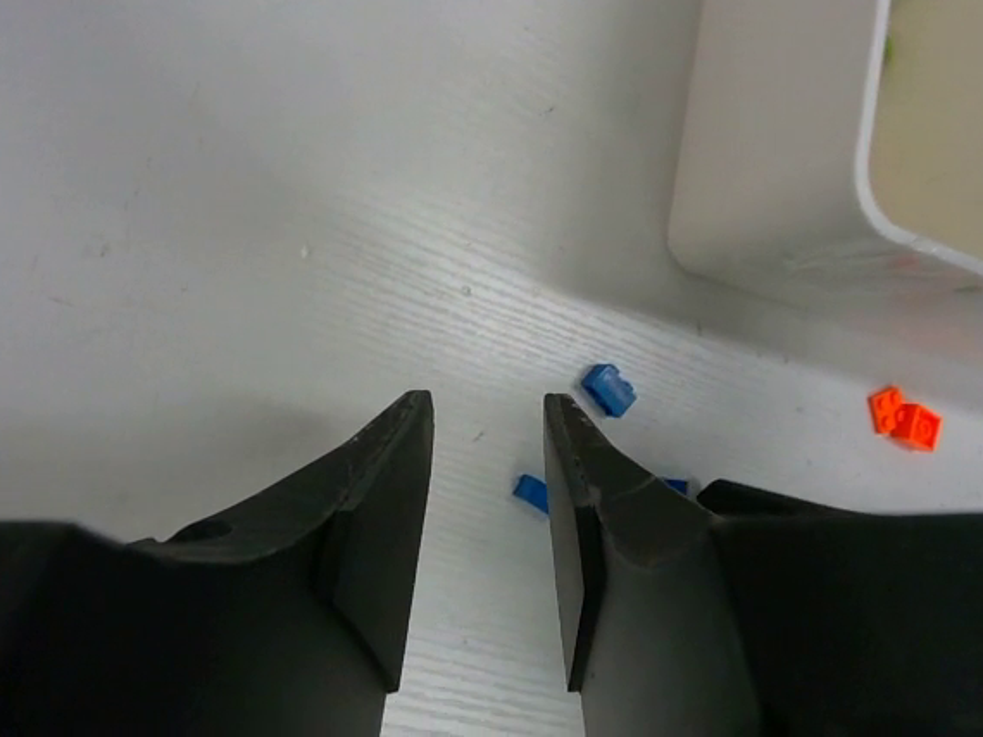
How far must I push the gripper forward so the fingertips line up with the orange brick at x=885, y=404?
roughly 6.9 cm
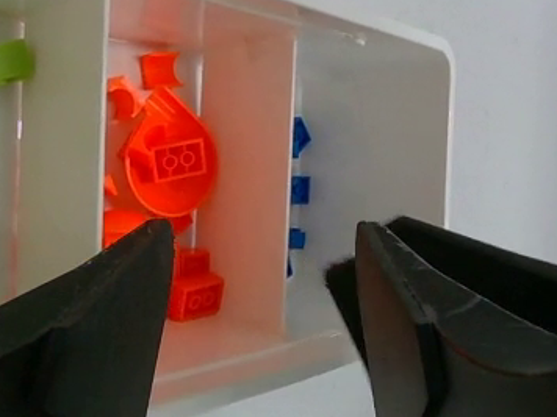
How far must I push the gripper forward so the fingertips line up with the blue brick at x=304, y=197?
roughly 12.3 cm
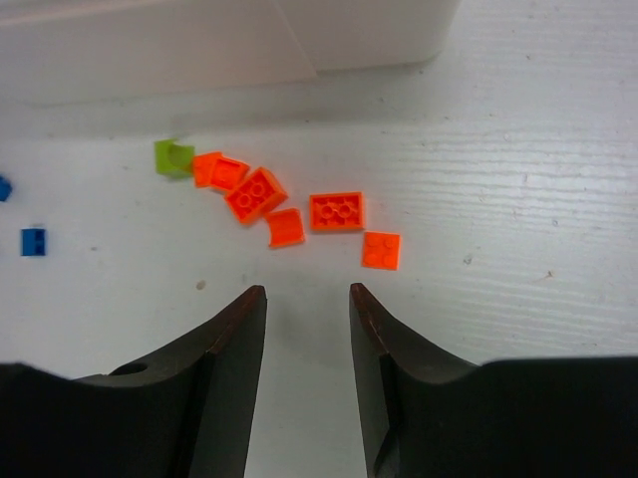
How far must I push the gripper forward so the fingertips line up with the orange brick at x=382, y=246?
roughly 3.1 cm
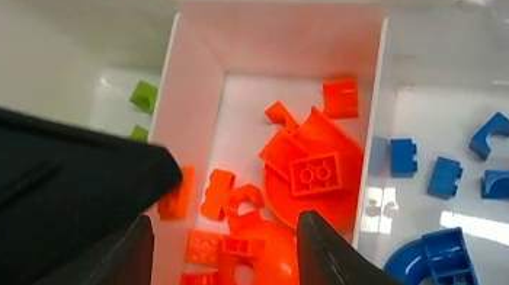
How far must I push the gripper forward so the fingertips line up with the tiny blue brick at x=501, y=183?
roughly 5.7 cm
